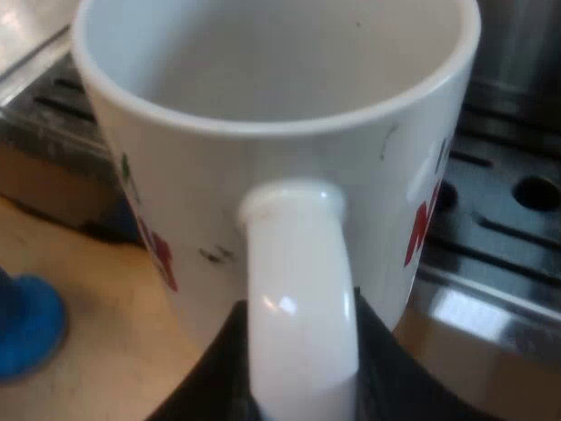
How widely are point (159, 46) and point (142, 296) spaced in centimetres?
14.7

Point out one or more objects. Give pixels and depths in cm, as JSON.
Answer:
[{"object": "blue tamper", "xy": [24, 328], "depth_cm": 24.9}, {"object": "mug", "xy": [210, 195], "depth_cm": 10.8}]

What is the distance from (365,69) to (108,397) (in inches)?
6.71

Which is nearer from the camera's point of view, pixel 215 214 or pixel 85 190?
pixel 215 214

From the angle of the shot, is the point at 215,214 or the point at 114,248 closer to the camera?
the point at 215,214

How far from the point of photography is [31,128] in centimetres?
27.6

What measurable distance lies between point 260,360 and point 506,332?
13.1 centimetres

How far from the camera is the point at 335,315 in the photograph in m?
0.08

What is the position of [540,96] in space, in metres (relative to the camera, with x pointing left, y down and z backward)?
(-0.119, -0.052, -0.256)

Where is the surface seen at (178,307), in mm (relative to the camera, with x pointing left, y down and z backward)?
(29, 28, -157)

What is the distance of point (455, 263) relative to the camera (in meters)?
0.20

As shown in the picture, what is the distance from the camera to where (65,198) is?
27.4 cm

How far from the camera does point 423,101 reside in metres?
0.10

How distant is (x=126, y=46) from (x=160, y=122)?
0.179 feet

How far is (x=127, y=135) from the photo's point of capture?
4.27 inches

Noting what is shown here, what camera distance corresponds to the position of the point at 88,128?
0.27m

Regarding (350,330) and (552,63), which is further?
(552,63)

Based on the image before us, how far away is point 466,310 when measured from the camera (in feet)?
0.63
